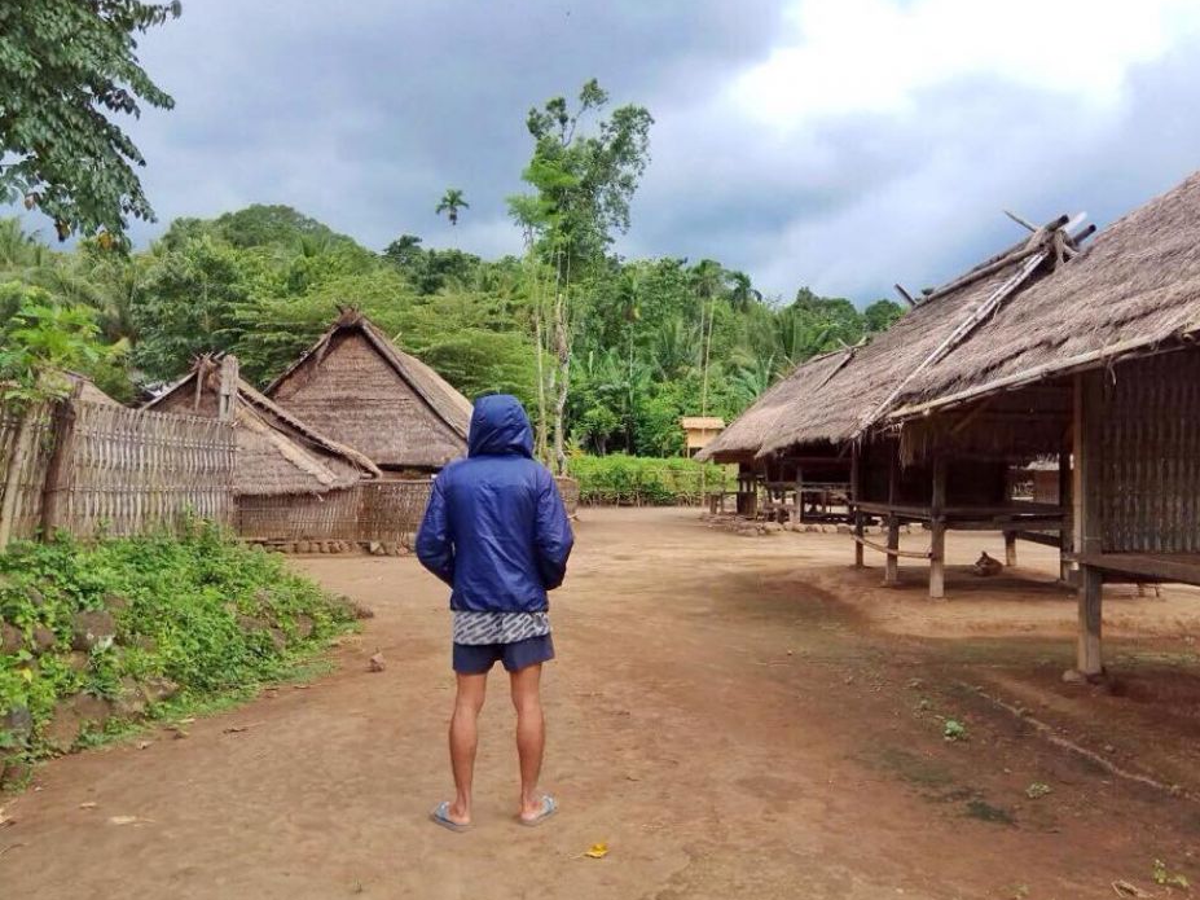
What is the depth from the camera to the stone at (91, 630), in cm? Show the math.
Edges: (72, 629), (115, 629)
Actual size parallel to the image plane ≈ 25.2 cm
Apparent size = 115 - 72 = 43 px
Focal length ≈ 900 px
Depth = focal length · actual size / apparent size = 900 · 25.2 / 43 = 527.4 cm
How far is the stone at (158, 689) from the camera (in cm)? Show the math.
Edges: (138, 692), (177, 688)
Actual size parallel to the image plane ≈ 23.6 cm
Apparent size = √((177 - 138)² + (692 - 688)²) = 39 px
Depth = focal length · actual size / apparent size = 900 · 23.6 / 39 = 544.6 cm
